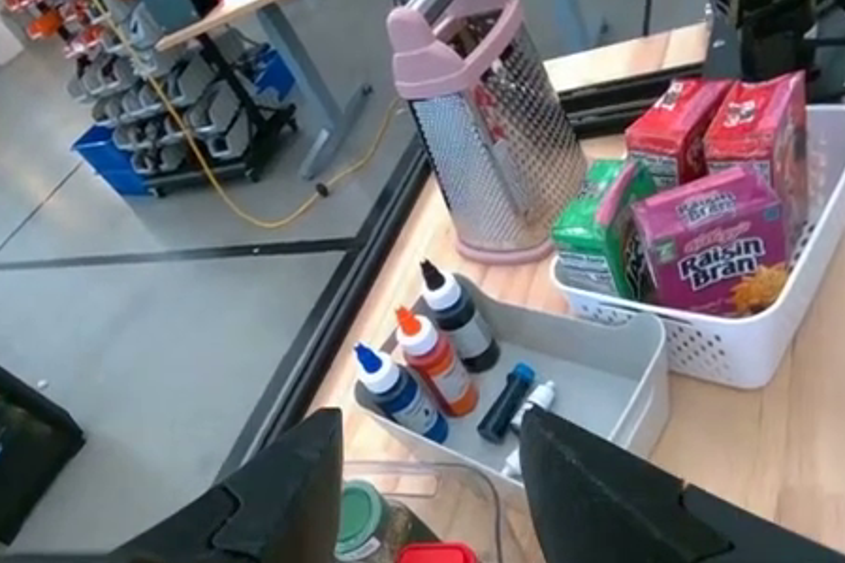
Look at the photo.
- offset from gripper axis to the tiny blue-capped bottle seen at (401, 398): right by 0.2 inches, down by 5.6 inches
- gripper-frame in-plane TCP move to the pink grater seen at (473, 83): right by 2.5 inches, up by 3.1 inches
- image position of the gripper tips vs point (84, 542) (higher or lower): higher
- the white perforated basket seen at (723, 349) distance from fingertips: 13.1 inches
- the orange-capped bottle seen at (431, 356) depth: 17.8 inches
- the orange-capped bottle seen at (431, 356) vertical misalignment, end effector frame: down by 4.5 inches
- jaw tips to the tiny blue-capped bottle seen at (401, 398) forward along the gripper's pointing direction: 12.2 inches
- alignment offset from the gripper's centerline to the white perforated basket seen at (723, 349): right by 7.9 inches, down by 3.2 inches
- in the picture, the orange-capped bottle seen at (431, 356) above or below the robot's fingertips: above
